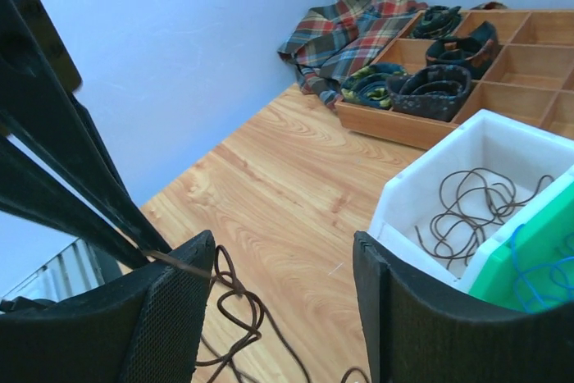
How far left or right should I steer the arm to line up with the wooden compartment tray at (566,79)? In mm, please. A rough figure will do. Count right as positive.
+315
How much more forward travel do the fingers need to be level with the wooden compartment tray? In mm, please. A rough figure will do.
282
Where does the white bin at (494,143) sit laterally compared with the fingertips? In mm, please. A rough figure will do. Use signs: + is right.
+218
Is the gripper going to be short of the white bin even after moving 500 millimetres in the direction it points? Answer yes or no.
No
